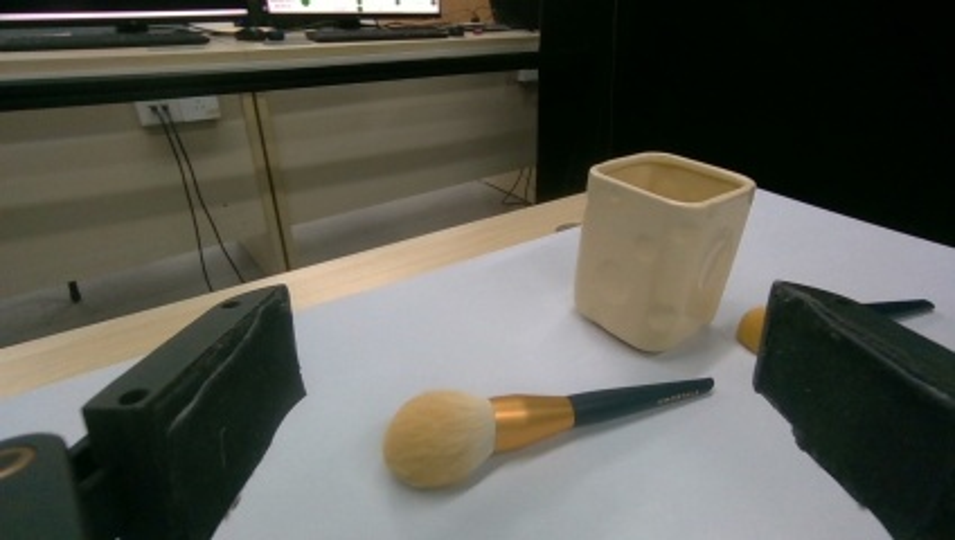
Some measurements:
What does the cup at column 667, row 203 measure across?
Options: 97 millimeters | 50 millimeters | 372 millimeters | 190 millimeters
97 millimeters
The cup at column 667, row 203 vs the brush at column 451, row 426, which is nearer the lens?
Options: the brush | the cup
the brush
